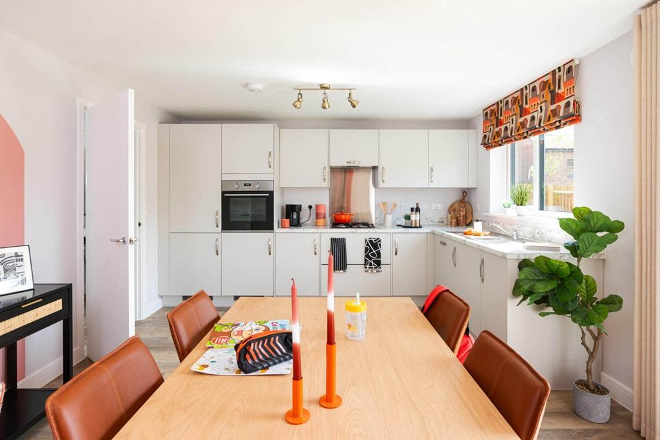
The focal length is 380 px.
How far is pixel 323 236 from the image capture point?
4.51 m

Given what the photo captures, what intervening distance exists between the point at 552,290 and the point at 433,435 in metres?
1.81

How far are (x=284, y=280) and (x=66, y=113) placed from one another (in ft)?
8.71

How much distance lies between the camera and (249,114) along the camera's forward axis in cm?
459

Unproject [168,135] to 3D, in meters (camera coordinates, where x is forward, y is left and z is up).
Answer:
(4.41, 1.87, 0.98)

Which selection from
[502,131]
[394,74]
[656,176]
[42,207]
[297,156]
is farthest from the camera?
[297,156]

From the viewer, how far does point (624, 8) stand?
6.79ft

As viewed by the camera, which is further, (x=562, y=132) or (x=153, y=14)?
(x=562, y=132)

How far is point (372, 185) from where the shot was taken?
16.4 feet

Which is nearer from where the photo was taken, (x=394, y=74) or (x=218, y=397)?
(x=218, y=397)

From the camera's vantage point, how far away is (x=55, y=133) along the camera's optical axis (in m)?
2.73

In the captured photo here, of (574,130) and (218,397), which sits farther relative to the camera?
(574,130)

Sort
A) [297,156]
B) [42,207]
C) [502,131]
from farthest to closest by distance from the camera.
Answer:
[297,156] → [502,131] → [42,207]

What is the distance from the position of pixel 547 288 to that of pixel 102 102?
3294 millimetres

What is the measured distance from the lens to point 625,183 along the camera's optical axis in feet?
7.78

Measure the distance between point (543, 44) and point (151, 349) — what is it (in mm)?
3795

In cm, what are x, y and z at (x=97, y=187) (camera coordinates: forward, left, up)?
(287, 176, 25)

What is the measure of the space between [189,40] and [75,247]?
180 cm

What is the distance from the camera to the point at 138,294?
407 cm

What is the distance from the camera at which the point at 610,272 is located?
2490mm

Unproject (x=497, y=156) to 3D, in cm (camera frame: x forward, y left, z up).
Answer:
(431, -190, 72)

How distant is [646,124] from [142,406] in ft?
8.78

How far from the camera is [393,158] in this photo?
15.5 ft
